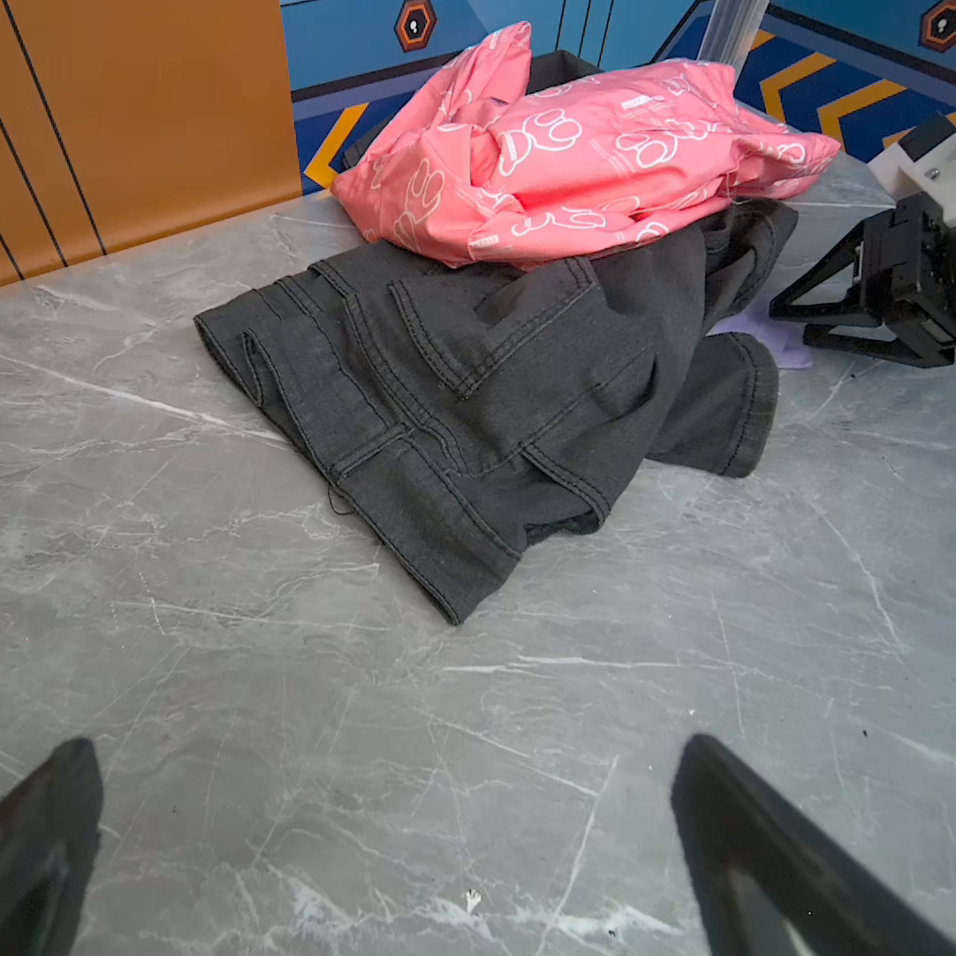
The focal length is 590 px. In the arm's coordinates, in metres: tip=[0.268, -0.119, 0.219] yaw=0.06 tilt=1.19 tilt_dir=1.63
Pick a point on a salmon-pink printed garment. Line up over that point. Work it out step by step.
Salmon-pink printed garment: at (574, 160)
Spot straight below the gripper: (390, 909)
Gap right in the image ≈ 0.131 m
Gap up in the image ≈ 0.384 m
Image right, in the arm's axes = (cos(yaw), sin(yaw)) = (cos(0.06), sin(0.06)) = (0.998, 0.060)
Image up, in the arm's axes = (-sin(yaw), cos(yaw)) = (-0.060, 0.998)
Move = gap right · image right + gap up · image up = 0.131 · (0.998, 0.060) + 0.384 · (-0.060, 0.998) = (0.108, 0.391) m
Goal = tip + move = (0.268, -0.119) + (0.108, 0.391) = (0.376, 0.272) m
Length of the move = √(0.108² + 0.391²) = 0.406 m
Lined up to begin with (within 0.02 m)? 0.406 ≥ 0.02, so no
